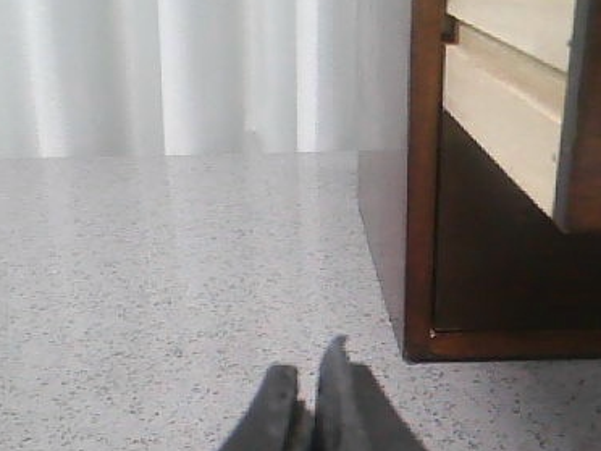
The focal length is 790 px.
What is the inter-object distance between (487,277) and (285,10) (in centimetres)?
45.3

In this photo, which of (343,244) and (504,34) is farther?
(343,244)

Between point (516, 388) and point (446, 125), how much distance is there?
0.113 m

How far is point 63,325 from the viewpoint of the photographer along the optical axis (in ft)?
1.313

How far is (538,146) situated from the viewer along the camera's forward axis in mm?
201

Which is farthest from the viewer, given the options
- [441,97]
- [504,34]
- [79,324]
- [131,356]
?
[79,324]

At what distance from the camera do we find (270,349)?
1.206ft

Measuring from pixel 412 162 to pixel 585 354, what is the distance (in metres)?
0.118

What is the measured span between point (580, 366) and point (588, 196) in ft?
0.614

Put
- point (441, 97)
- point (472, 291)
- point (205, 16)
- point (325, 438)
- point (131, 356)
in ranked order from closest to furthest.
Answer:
point (325, 438) → point (441, 97) → point (472, 291) → point (131, 356) → point (205, 16)

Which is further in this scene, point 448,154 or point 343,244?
point 343,244

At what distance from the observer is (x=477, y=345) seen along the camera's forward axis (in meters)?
0.348

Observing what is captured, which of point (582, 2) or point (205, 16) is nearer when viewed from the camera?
point (582, 2)

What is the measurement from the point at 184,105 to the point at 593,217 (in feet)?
2.008

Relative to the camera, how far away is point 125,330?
1.285 feet

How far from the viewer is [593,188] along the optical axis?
0.179m

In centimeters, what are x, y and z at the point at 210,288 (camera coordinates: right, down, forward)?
(-5.0, 3.5, 44.1)

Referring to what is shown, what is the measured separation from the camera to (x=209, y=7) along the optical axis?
726mm

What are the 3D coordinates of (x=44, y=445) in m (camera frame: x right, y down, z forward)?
(-0.096, 0.082, 0.299)

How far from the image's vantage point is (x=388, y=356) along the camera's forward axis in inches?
14.03

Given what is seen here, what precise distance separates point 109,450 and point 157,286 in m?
0.159

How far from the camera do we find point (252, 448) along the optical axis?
8.8cm

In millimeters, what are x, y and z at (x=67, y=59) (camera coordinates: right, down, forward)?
(-215, -153, 742)
